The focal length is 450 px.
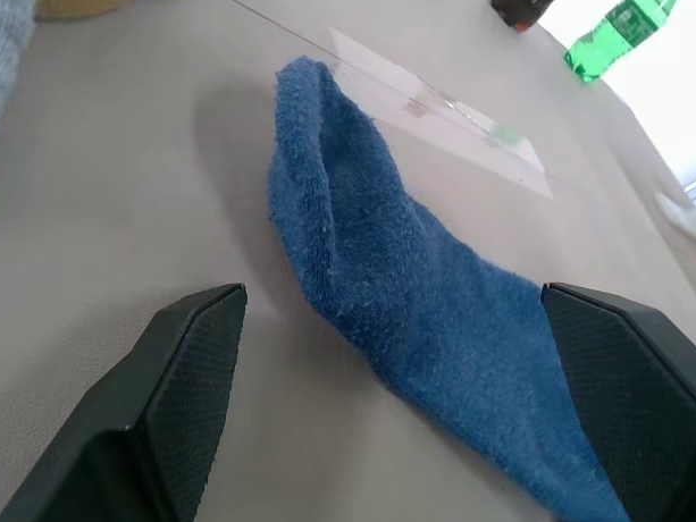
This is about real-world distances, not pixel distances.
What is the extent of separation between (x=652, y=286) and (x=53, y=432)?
1.204 ft

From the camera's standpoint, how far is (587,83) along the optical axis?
0.641m

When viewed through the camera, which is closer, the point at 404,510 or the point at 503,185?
the point at 404,510

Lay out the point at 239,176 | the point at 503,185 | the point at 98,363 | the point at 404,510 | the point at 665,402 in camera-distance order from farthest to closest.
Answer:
the point at 503,185, the point at 239,176, the point at 404,510, the point at 98,363, the point at 665,402

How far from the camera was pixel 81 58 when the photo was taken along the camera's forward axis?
0.121 meters

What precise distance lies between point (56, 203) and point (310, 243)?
56mm

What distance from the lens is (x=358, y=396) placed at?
0.379 feet

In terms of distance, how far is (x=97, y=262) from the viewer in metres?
0.096

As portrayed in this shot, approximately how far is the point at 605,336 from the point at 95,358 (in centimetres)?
9.4

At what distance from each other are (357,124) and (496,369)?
0.092 metres

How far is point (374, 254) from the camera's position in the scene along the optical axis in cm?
12.2

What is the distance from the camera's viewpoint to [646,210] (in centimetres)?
45.3

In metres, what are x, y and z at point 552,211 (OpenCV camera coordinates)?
(0.132, -0.032, 0.286)

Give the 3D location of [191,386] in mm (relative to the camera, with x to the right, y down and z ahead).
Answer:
(-25, 20, 71)

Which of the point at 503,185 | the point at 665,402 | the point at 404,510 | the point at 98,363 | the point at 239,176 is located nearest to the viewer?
the point at 665,402

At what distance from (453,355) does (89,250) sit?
0.336 feet

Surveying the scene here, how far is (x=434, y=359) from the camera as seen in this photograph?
0.429 feet

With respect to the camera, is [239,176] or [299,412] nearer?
[299,412]

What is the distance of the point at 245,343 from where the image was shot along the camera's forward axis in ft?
0.345

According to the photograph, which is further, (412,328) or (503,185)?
(503,185)

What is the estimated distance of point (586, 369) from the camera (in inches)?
3.28

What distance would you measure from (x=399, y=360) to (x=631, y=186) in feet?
1.519

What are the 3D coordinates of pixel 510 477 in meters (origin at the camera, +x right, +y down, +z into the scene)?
(0.047, 0.063, 0.127)
